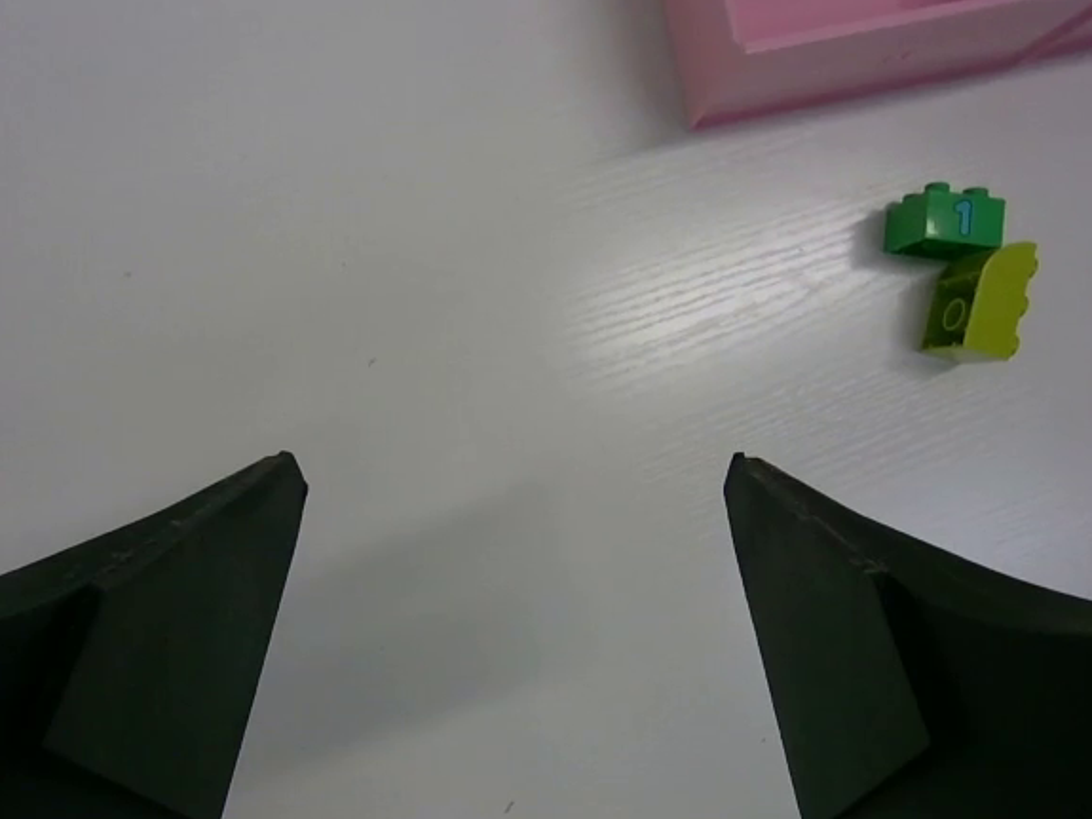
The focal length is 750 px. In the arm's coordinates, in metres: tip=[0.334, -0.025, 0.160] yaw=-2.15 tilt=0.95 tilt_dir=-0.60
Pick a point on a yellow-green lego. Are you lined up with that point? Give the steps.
Yellow-green lego: pixel (979, 308)
Where the gripper would land if lowered vertically: (516, 456)
Offset right in the image ≈ 0.178 m
Offset up in the image ≈ 0.054 m
Image right, in the arm's axes = (cos(yaw), sin(yaw)) = (cos(-2.15), sin(-2.15)) = (-0.547, -0.837)
Image up, in the arm's axes = (-sin(yaw), cos(yaw)) = (0.837, -0.547)
Move = offset right × image right + offset up × image up = 0.178 × (-0.547, -0.837) + 0.054 × (0.837, -0.547) = (-0.052, -0.179) m
New position = tip + move = (0.334, -0.025) + (-0.052, -0.179) = (0.282, -0.204) m
Distance to move = √((-0.052)² + (-0.179)²) = 0.186 m
Lined up (within 0.02 m)? 0.186 ≥ 0.02, so no
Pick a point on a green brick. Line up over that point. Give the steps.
Green brick: pixel (941, 223)
Where the gripper would land if lowered vertically: (516, 456)
Offset right in the image ≈ 0.164 m
Offset up in the image ≈ 0.088 m
Image right, in the arm's axes = (cos(yaw), sin(yaw)) = (cos(-2.15), sin(-2.15)) = (-0.547, -0.837)
Image up, in the arm's axes = (-sin(yaw), cos(yaw)) = (0.837, -0.547)
Move = offset right × image right + offset up × image up = 0.164 × (-0.547, -0.837) + 0.088 × (0.837, -0.547) = (-0.016, -0.185) m
New position = tip + move = (0.334, -0.025) + (-0.016, -0.185) = (0.318, -0.210) m
Distance to move = √((-0.016)² + (-0.185)²) = 0.186 m
Already lined up (within 0.02 m)? 0.186 ≥ 0.02, so no
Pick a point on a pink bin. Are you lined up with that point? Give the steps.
Pink bin: pixel (789, 14)
Where the gripper would land if lowered vertically: (516, 456)
Offset right in the image ≈ 0.116 m
Offset up in the image ≈ 0.184 m
Image right, in the arm's axes = (cos(yaw), sin(yaw)) = (cos(-2.15), sin(-2.15)) = (-0.547, -0.837)
Image up, in the arm's axes = (-sin(yaw), cos(yaw)) = (0.837, -0.547)
Move = offset right × image right + offset up × image up = 0.116 × (-0.547, -0.837) + 0.184 × (0.837, -0.547) = (0.091, -0.198) m
New position = tip + move = (0.334, -0.025) + (0.091, -0.198) = (0.425, -0.223) m
Distance to move = √(0.091² + (-0.198)²) = 0.218 m
Lined up (within 0.02 m)? 0.218 ≥ 0.02, so no
